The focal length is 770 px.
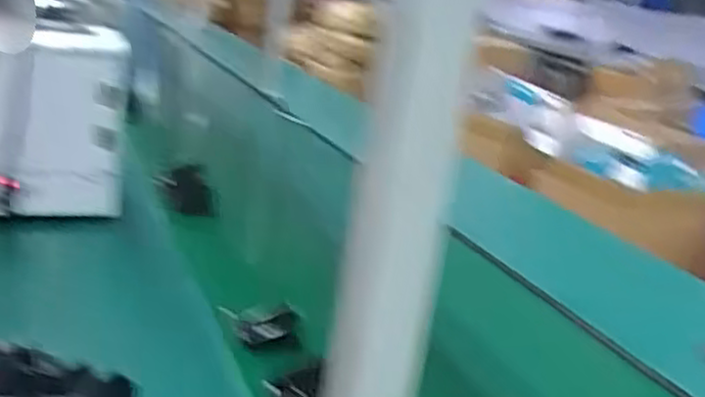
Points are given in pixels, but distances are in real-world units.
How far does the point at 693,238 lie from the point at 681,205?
10.1 centimetres

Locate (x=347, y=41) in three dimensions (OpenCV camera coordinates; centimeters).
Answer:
(-1.8, -51.4, 252.9)

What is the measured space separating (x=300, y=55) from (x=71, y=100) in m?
1.772

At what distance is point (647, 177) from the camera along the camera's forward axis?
2100 mm

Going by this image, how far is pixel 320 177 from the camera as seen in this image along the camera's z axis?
1.867 m

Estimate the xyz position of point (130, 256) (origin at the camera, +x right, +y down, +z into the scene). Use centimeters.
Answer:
(-28.5, 7.4, 98.9)

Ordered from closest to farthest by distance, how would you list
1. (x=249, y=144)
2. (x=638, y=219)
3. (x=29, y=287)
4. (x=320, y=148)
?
(x=29, y=287) → (x=320, y=148) → (x=249, y=144) → (x=638, y=219)

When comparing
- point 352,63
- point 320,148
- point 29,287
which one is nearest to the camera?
point 29,287

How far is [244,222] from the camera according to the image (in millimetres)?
2110

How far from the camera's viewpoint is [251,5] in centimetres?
261.8

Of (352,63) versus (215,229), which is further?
(352,63)

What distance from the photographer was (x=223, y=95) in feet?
6.531

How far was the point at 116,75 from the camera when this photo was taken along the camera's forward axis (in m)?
0.931

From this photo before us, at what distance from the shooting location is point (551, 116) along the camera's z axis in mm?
2288

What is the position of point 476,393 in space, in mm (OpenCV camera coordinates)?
(172, 270, 1079)

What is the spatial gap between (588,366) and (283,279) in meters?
1.137

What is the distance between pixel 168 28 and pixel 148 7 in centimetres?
14.4

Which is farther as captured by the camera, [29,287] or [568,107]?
[568,107]

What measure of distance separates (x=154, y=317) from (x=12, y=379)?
0.400 m

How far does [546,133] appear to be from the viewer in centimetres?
227.0

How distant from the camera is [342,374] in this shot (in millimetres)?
1187

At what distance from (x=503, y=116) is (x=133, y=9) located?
113.1 cm

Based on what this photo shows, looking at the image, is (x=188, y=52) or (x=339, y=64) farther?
(x=339, y=64)
